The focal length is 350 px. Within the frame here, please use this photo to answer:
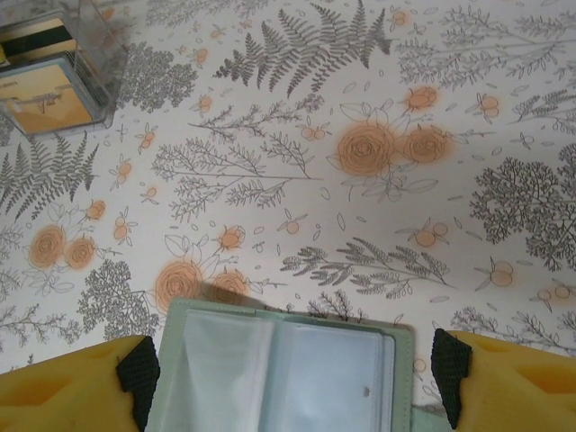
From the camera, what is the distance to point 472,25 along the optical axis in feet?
0.871

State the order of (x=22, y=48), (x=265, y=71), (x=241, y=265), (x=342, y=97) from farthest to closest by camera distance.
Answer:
(x=22, y=48) → (x=265, y=71) → (x=342, y=97) → (x=241, y=265)

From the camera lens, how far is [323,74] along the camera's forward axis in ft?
0.952

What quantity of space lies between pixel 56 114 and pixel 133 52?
0.334 ft

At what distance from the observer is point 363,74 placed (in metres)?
0.279

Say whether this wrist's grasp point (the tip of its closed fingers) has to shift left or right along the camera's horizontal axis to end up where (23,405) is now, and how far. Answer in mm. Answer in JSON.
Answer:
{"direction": "left", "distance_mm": 48}

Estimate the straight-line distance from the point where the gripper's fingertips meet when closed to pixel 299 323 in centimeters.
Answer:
13.1

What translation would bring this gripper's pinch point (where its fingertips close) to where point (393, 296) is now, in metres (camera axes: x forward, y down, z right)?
(0.126, 0.015, 0.063)

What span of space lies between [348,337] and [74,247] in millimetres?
250

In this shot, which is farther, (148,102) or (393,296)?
(148,102)

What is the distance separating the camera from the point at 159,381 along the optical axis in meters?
0.221

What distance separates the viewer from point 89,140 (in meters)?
0.345

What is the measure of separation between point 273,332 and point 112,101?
0.942 feet

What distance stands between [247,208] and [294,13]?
19.1 centimetres

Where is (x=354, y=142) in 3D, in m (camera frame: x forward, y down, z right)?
(0.262, -0.054, 0.047)

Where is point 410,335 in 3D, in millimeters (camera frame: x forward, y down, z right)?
(206, 70, 71)

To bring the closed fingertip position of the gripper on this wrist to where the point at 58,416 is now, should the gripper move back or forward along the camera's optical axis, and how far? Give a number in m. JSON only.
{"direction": "back", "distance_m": 0.037}

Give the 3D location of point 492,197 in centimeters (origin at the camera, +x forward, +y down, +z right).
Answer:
(22.1, -1.2, 12.8)

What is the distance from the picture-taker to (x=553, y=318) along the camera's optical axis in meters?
0.192

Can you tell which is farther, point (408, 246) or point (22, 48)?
point (22, 48)

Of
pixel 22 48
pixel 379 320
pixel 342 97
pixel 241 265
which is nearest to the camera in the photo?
pixel 379 320

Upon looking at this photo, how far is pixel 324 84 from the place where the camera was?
0.286 m

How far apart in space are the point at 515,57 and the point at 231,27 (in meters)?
0.246

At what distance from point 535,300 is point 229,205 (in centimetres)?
21.0

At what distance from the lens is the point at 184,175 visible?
29.7 centimetres

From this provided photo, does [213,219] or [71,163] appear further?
[71,163]

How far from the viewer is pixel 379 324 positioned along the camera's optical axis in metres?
0.217
